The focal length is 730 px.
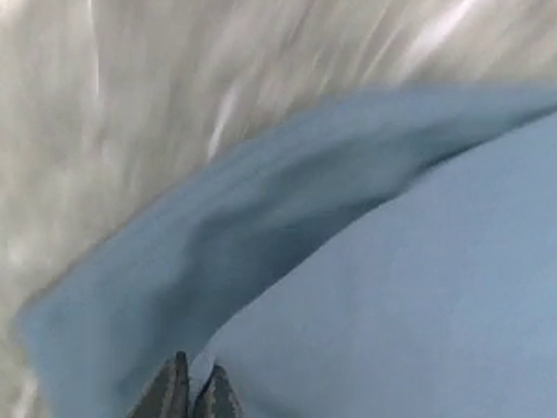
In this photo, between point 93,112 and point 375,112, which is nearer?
point 93,112

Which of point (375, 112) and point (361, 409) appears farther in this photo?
point (361, 409)

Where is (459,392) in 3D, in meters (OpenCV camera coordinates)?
(0.063, 0.064, 0.252)

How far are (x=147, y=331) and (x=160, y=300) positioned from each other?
10mm

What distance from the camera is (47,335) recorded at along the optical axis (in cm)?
20.3

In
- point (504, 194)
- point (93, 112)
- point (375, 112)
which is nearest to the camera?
point (93, 112)

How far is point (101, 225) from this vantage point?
202mm

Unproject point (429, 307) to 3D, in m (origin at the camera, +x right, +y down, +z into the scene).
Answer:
(0.049, 0.032, 0.239)

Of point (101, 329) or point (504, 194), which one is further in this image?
point (504, 194)

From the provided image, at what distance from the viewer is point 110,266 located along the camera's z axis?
204 mm

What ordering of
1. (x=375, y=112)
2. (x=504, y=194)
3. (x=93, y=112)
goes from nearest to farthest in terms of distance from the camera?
(x=93, y=112) → (x=375, y=112) → (x=504, y=194)

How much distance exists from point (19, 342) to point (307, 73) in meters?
0.112

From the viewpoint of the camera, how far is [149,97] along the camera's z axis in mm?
199

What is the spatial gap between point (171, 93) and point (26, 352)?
8.4 cm

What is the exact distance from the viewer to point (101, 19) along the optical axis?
19.1 centimetres

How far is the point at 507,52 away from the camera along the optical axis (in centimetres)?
22.8

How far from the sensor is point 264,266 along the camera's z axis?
21.9 centimetres

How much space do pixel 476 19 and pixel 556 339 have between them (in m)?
0.114

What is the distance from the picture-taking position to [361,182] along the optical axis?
222 millimetres

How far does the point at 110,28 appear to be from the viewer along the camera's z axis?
0.192 metres

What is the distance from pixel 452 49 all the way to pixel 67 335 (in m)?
0.140

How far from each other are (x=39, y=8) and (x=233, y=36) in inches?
1.99

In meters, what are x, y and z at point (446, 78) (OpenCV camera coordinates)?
(0.049, -0.038, 0.224)
